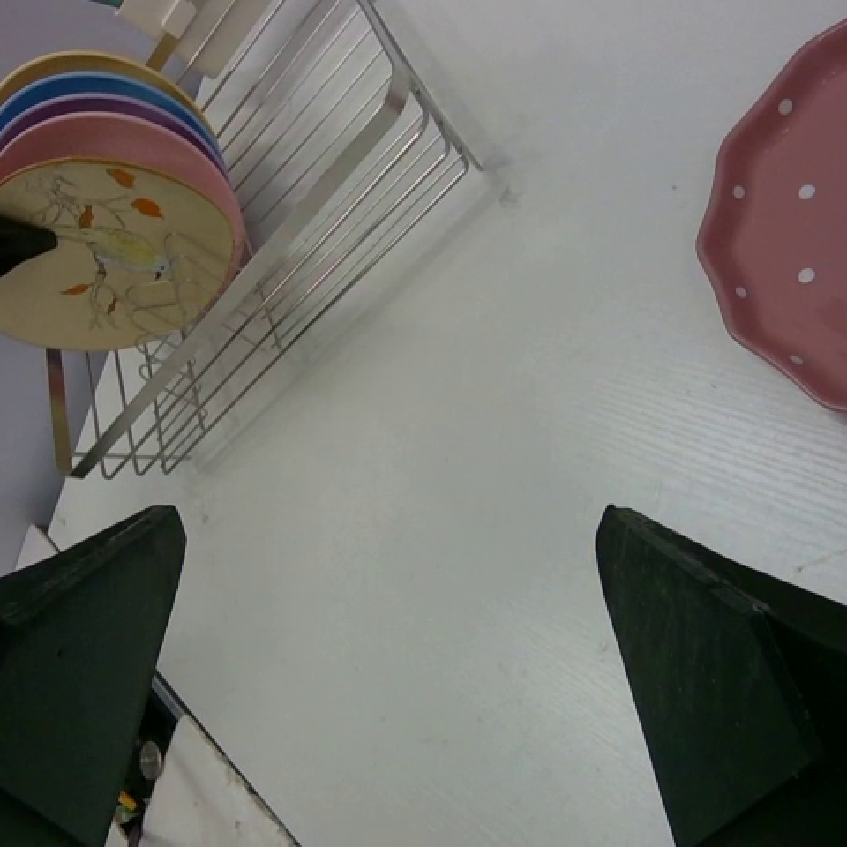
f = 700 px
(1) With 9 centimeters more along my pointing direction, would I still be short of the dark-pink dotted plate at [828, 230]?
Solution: Yes.
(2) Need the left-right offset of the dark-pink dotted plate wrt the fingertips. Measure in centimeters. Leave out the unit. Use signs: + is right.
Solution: 19.4
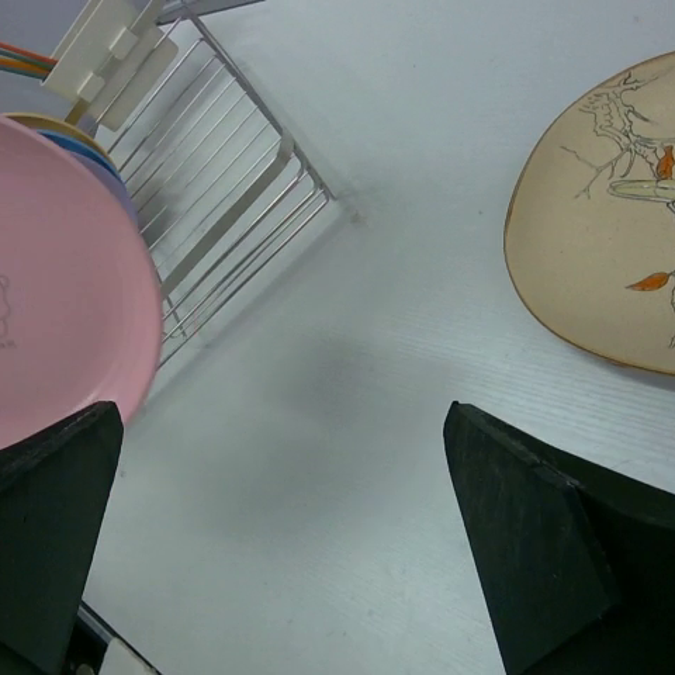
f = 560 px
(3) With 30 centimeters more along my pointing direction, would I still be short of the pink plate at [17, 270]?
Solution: No.
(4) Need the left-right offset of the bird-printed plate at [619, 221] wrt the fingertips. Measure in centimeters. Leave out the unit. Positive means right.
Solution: 20.8
